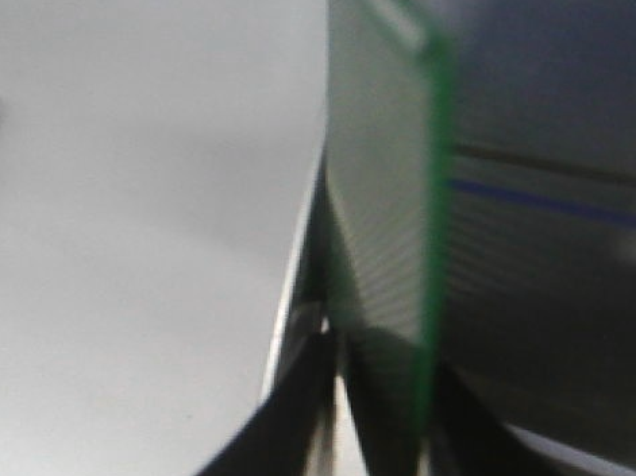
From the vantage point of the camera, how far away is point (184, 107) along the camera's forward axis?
0.161m

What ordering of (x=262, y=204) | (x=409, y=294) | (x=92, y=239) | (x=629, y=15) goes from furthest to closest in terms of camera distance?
(x=92, y=239) → (x=262, y=204) → (x=629, y=15) → (x=409, y=294)

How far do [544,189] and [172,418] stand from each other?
0.103 metres

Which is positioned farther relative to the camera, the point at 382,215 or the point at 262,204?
the point at 262,204

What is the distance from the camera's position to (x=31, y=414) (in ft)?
0.619

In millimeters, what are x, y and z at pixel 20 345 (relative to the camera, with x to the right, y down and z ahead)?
(-81, 29, 191)

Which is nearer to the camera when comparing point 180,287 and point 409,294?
point 409,294

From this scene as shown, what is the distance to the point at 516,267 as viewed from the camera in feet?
0.387

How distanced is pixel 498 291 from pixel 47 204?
126 mm

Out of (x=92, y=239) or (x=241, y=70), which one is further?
(x=92, y=239)

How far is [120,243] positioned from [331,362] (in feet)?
0.286

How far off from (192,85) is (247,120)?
0.019 m

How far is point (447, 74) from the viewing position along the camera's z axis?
12.3 cm

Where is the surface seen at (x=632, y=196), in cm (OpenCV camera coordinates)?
(5.3, -0.7, 10.8)

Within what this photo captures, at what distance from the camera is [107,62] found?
173 millimetres

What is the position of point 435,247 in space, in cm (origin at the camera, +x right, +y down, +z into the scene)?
(2.2, 0.2, 12.5)

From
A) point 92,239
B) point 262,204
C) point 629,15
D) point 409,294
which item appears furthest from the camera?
point 92,239

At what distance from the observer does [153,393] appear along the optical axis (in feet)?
0.547

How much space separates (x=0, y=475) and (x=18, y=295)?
0.050m

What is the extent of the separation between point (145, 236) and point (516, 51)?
99 mm

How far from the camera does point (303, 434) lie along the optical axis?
8.4 cm

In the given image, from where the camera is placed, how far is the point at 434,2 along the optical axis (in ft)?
0.410

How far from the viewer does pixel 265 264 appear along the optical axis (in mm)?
150
